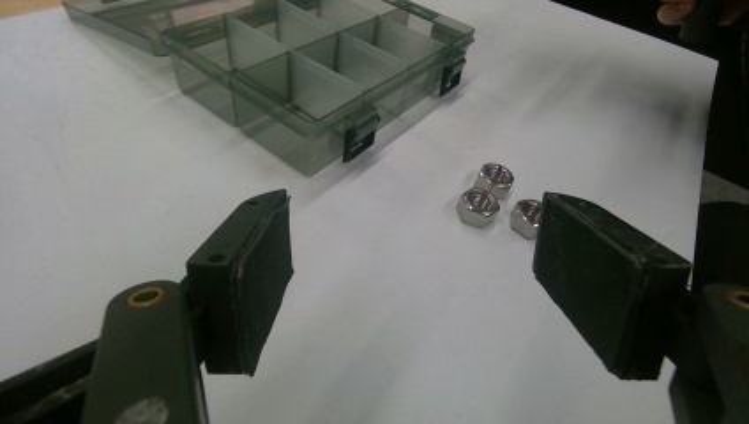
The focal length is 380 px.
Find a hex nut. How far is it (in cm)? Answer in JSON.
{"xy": [495, 179], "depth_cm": 24.0}
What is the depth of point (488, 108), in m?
0.31
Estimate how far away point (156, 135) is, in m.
0.24
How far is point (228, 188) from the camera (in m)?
0.22
